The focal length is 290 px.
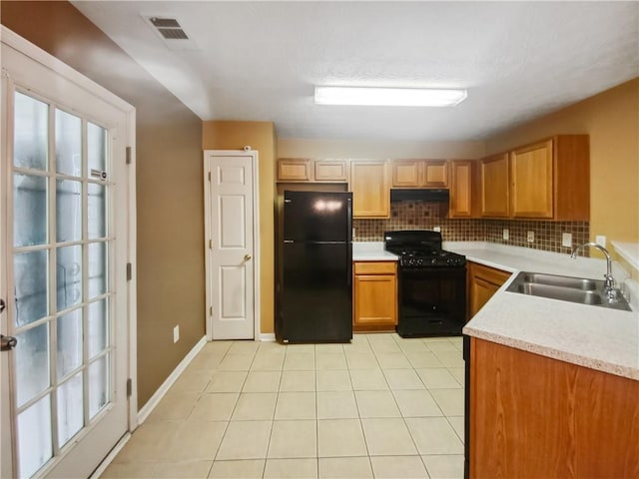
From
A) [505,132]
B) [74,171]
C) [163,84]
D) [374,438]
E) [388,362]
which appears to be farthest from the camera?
[505,132]

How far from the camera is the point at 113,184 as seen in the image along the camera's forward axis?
1.68 metres

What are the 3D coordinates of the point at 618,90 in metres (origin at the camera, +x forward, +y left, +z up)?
(2.23, -2.30, 1.15)

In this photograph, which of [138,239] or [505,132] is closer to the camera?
[138,239]

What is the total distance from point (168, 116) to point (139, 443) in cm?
229

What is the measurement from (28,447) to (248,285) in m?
2.04

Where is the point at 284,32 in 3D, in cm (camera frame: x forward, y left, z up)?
(158, 19, 112)

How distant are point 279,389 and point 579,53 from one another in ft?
10.0

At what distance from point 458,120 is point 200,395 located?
3479 mm

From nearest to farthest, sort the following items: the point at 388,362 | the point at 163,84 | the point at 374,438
the point at 374,438, the point at 163,84, the point at 388,362

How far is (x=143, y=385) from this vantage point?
1978 mm

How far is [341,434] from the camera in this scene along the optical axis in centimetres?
179

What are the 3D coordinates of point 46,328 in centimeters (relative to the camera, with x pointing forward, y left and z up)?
(127, 119, -39)

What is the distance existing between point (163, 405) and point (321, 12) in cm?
266

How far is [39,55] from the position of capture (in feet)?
3.92

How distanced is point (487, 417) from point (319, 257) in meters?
2.09

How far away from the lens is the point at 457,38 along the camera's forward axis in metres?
1.63

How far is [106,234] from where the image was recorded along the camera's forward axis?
65.6 inches

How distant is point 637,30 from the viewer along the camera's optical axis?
5.14 feet

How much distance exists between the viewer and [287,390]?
2.27m

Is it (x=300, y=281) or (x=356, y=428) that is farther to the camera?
(x=300, y=281)

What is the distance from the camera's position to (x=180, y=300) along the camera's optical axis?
8.37 ft

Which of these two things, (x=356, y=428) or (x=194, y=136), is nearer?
(x=356, y=428)
